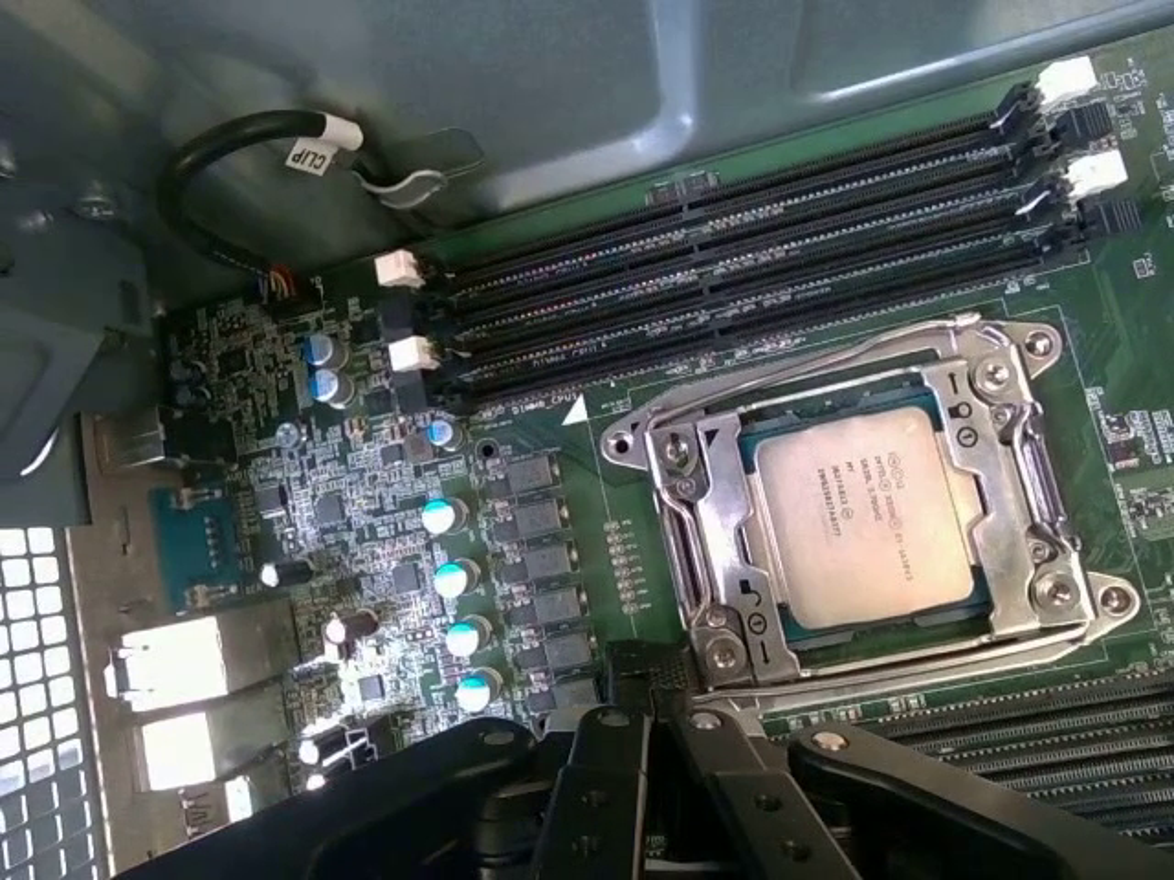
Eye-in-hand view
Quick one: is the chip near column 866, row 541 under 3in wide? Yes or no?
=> yes
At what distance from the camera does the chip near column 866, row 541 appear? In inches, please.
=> 6.0
